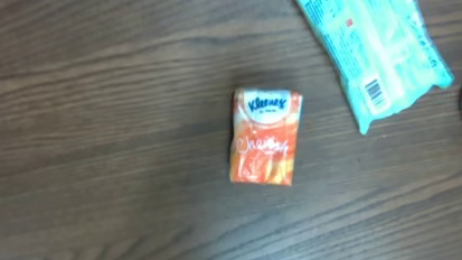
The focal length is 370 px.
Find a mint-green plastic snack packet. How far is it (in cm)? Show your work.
Position in the image: (361, 11)
Endpoints: (330, 54), (418, 10)
Apparent size = sqrt((418 - 330)^2 + (54 - 10)^2) = 98 px
Real size: about 6.8 cm
Distance from the camera = focal length * real size / apparent size = 370 * 6.8 / 98 = 25.7 cm
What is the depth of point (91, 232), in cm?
33.7
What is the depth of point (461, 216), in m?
0.339
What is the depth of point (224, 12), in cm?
28.1
